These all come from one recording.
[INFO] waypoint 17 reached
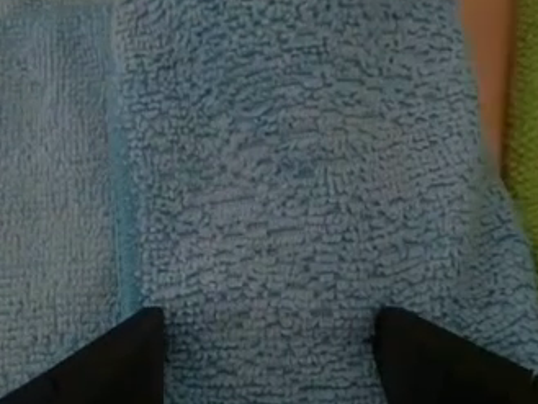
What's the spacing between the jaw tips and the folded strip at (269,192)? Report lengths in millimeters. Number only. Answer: 31
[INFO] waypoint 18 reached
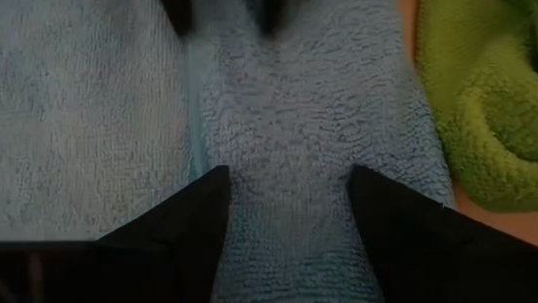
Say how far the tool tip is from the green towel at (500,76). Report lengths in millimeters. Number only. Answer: 71
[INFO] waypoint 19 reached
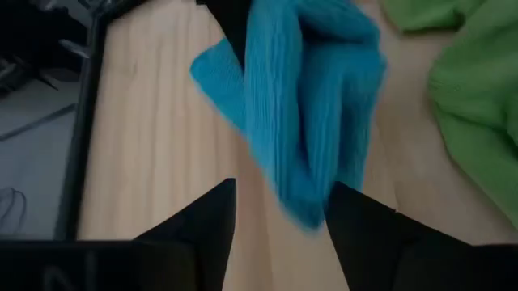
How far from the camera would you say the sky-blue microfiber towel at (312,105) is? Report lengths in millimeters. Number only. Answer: 101
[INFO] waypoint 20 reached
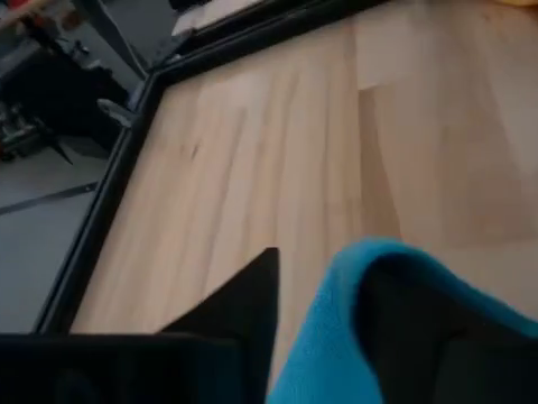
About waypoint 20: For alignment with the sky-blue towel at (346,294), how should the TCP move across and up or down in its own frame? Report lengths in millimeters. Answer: right by 6; down by 5
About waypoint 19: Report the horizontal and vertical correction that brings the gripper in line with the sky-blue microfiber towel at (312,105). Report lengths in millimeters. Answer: right by 9; up by 36
